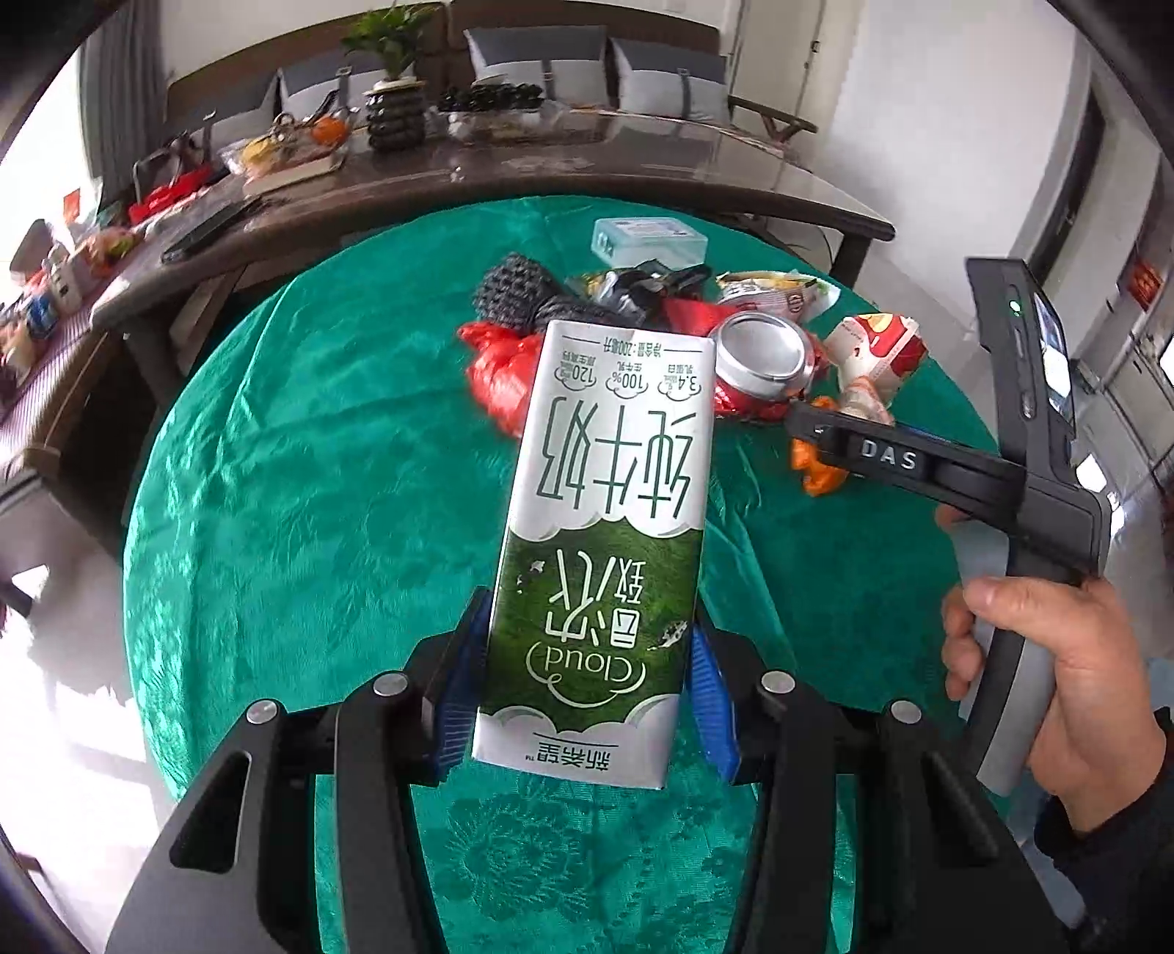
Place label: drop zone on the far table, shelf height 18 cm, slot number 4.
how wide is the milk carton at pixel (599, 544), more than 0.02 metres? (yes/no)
Yes.
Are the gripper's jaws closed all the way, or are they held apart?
The gripper is partly open, with its jaws held apart by the carton between them.
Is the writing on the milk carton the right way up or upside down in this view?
The writing on the carton appears upside down.
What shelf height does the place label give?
18 cm
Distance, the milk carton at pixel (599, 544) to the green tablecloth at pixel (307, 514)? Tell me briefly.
0.158 metres
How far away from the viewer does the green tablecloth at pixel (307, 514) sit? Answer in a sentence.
That's 0.185 metres.
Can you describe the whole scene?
A gripper with blue pads holds a green and white carton over a round table covered in a green cloth. A pile of mixed items, including red plastic and a round silver tin, sits toward the far side of the cloth, and a hand on the right holds a black and grey device marked DAS. Behind are a long dark table with a potted plant and a sofa with grey and white cushions.
